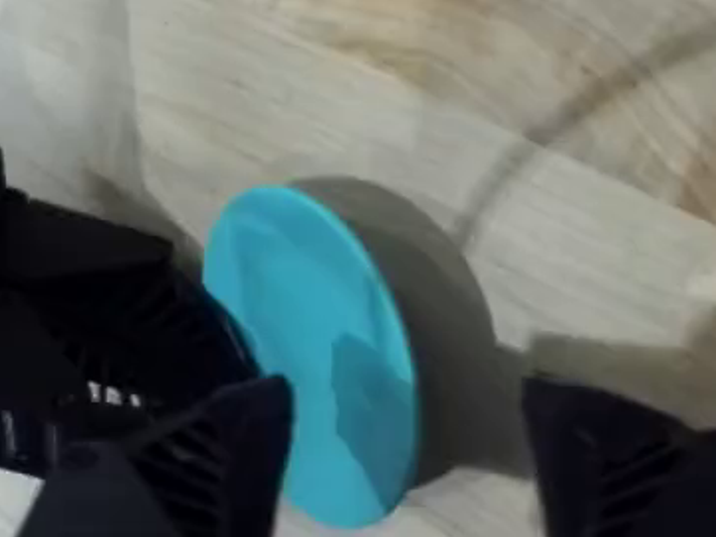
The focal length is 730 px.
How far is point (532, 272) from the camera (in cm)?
21.6
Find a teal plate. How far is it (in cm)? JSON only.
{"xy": [296, 282], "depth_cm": 23.6}
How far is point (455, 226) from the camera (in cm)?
22.3
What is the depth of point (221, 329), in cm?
25.8
